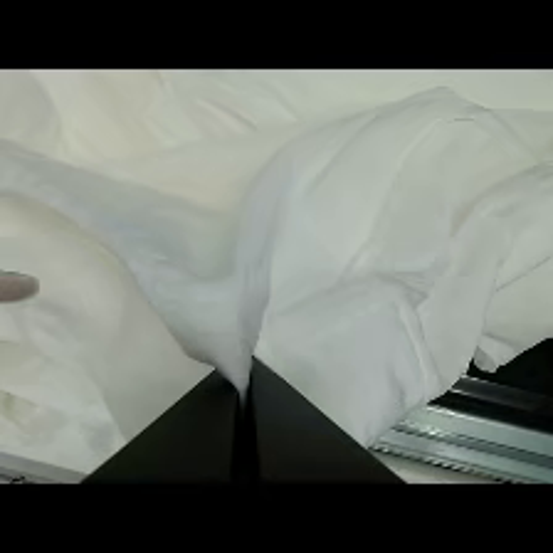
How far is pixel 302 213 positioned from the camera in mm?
293

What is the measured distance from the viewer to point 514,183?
28.2 cm

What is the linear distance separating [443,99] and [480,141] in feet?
0.10

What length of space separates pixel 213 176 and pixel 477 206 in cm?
13.9

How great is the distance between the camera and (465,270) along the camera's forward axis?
28.1 centimetres

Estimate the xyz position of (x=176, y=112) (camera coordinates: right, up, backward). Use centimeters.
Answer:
(-3.6, 11.2, -32.5)

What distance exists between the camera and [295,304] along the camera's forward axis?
0.931 feet

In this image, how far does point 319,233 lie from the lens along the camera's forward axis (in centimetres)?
29.1

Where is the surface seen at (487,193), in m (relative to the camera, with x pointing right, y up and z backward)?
(0.124, 0.057, -0.284)

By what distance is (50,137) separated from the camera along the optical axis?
0.33 metres

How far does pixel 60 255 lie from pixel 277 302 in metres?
0.12

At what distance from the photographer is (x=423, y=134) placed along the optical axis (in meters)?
0.29

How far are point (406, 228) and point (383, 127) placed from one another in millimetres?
55

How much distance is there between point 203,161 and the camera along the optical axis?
31.7 centimetres

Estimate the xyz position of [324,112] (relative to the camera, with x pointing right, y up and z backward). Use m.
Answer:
(0.046, 0.106, -0.309)

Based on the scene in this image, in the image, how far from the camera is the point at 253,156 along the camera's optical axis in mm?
312

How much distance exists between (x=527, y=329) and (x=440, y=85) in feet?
0.45

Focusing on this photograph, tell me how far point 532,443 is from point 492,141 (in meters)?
0.18
